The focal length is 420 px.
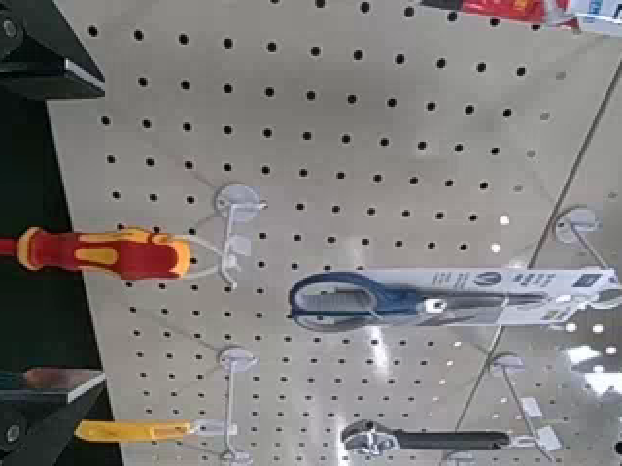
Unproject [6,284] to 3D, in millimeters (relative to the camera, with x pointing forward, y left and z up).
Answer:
(381, 282, -48)

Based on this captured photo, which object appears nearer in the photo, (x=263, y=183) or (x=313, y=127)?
(x=313, y=127)

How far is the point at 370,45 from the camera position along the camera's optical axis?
0.28 meters

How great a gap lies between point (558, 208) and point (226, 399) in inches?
14.62

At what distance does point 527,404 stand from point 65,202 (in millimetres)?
458

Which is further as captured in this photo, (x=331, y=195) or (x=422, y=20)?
(x=331, y=195)

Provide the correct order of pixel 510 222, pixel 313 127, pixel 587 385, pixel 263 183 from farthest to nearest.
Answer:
pixel 587 385, pixel 510 222, pixel 263 183, pixel 313 127

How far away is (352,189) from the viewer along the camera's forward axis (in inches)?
13.11

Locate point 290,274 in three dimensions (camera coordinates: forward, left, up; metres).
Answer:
(0.371, 0.018, -0.037)

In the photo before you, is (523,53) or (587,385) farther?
(587,385)

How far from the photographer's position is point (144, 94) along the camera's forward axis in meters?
0.29

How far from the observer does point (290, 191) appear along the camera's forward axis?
331 mm

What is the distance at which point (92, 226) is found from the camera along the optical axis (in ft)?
1.10

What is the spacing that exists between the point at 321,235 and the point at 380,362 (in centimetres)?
16.6

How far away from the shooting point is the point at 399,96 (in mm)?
298

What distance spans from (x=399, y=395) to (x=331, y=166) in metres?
0.28

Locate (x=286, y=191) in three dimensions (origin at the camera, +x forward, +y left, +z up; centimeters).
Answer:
(33.1, 1.9, 3.3)

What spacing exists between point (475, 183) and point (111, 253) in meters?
0.27

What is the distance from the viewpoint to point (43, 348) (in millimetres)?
424

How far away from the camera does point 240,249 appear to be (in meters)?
0.28

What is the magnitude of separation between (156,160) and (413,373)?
1.084 ft

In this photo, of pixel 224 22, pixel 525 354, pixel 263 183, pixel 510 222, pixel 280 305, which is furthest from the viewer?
pixel 525 354

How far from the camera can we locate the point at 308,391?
1.479ft
